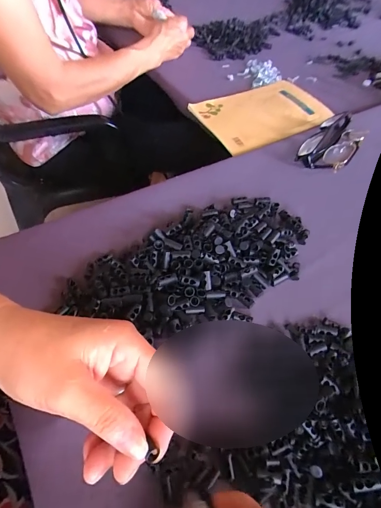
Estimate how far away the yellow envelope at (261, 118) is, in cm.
51.3
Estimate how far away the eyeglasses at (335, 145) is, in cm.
44.6
